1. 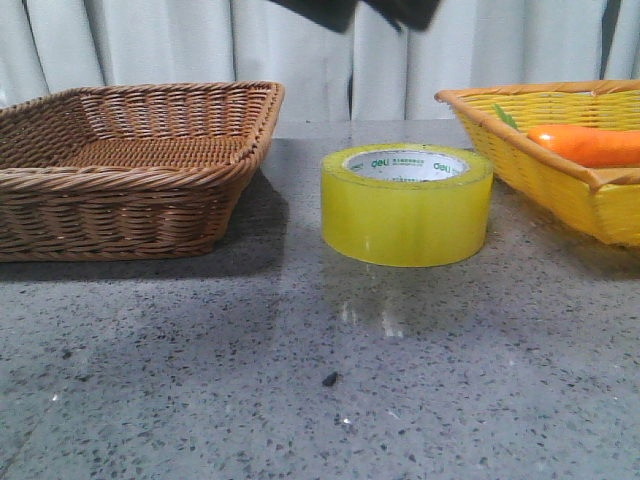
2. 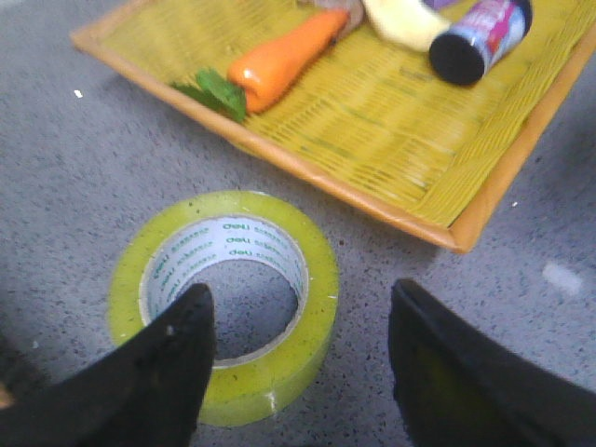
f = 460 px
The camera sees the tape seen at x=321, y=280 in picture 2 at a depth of 9in.
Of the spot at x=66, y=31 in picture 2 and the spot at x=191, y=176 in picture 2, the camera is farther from the spot at x=66, y=31 in picture 2.
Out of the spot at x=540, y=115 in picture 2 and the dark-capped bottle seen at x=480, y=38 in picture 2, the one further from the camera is the dark-capped bottle seen at x=480, y=38 in picture 2.
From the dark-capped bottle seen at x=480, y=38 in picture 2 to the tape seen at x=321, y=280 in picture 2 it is 9in.
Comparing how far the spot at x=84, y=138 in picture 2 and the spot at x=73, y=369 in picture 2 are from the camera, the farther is the spot at x=84, y=138 in picture 2.
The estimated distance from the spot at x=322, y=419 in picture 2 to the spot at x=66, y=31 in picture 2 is 15in.
